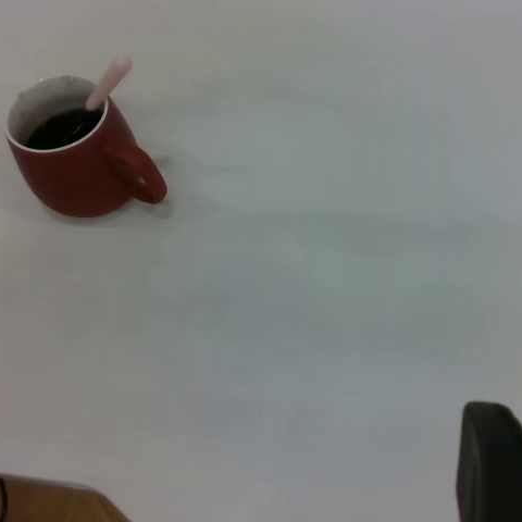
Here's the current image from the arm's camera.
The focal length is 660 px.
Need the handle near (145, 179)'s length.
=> 64 mm
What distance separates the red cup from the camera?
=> 544 mm
